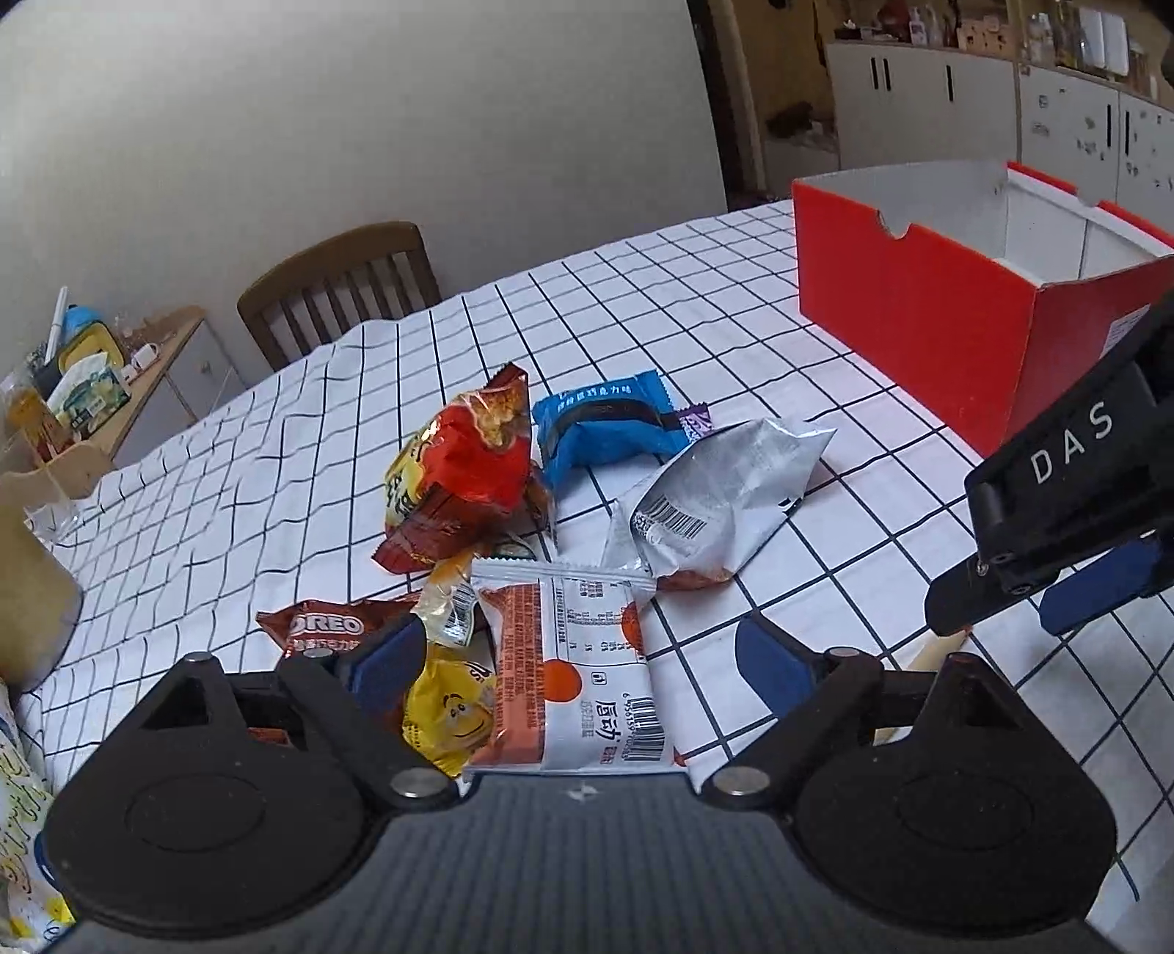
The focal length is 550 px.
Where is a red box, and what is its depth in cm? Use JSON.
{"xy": [972, 279], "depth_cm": 19.9}
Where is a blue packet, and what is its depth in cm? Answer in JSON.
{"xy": [609, 422], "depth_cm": 27.7}
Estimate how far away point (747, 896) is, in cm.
4.0
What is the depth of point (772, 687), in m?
0.115
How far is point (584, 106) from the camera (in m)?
0.976
